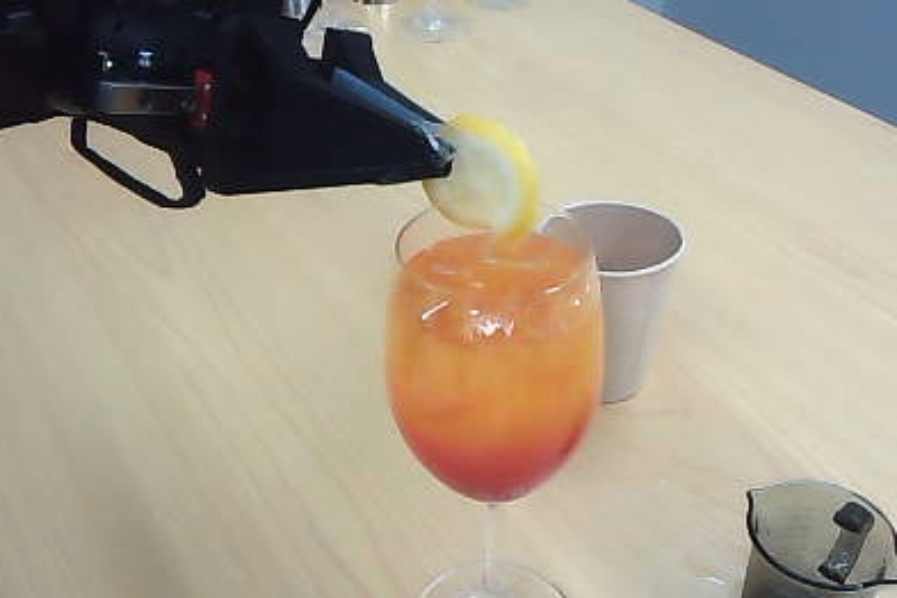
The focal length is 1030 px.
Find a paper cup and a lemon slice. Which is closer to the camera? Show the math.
Paper cup: pixel (637, 243), depth ≈ 57.0 cm
Lemon slice: pixel (491, 186), depth ≈ 34.9 cm
Compare the depths: 34.9 < 57.0
Answer: lemon slice
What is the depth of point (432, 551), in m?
0.494
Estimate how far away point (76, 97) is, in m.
0.374
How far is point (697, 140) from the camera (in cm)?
83.0
